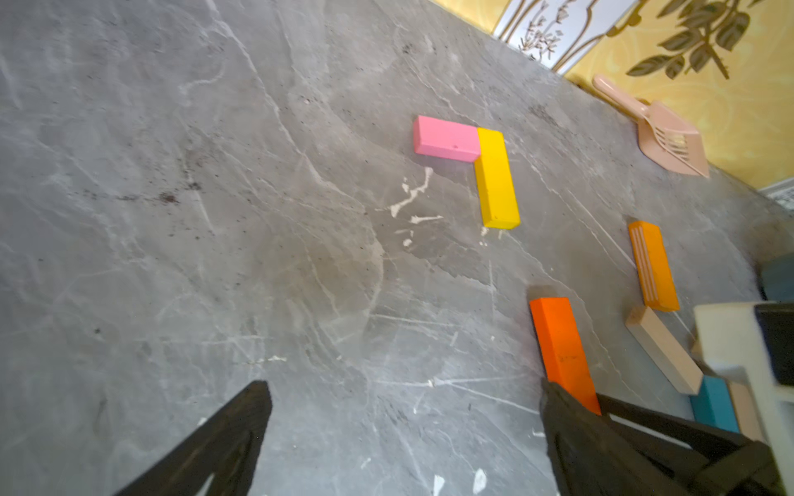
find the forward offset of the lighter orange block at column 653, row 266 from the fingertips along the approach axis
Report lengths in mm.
approx. 180 millimeters
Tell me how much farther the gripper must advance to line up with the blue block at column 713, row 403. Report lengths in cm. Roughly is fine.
approx. 9 centimeters
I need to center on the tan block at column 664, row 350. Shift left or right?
right
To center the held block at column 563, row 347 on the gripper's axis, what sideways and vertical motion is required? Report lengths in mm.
right: 124 millimeters, down: 74 millimeters
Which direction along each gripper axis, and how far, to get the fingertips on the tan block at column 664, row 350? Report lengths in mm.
right: 240 millimeters, down: 108 millimeters, forward: 119 millimeters
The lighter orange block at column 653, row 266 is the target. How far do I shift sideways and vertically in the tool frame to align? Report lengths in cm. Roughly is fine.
right: 26 centimeters, down: 6 centimeters
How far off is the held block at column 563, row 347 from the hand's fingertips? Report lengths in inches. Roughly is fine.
approx. 7 inches
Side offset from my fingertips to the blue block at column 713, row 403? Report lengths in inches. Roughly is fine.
right: 11 inches
